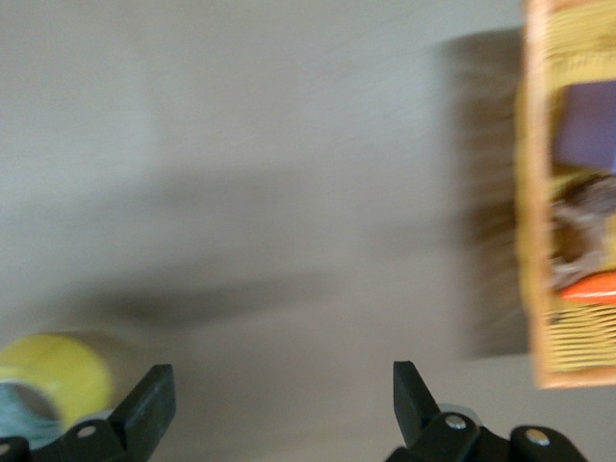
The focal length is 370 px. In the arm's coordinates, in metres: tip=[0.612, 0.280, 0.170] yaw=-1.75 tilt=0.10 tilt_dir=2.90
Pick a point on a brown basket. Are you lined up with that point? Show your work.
Brown basket: at (570, 34)
Going straight down, the gripper lands at: (297, 259)
Offset right in the picture ≈ 0.190 m
Offset up in the picture ≈ 0.169 m
Picture right, in the arm's axes = (cos(yaw), sin(yaw)) = (cos(-1.75), sin(-1.75)) = (-0.178, -0.984)
Picture up, in the arm's axes = (-sin(yaw), cos(yaw)) = (0.984, -0.178)
Move = offset right · picture right + offset up · picture up = 0.190 · (-0.178, -0.984) + 0.169 · (0.984, -0.178) = (0.132, -0.217) m
New position = tip + move = (0.612, 0.280) + (0.132, -0.217) = (0.744, 0.063) m
Length of the move = √(0.132² + (-0.217)²) = 0.254 m
Lined up (within 0.02 m)? 0.254 ≥ 0.02, so no
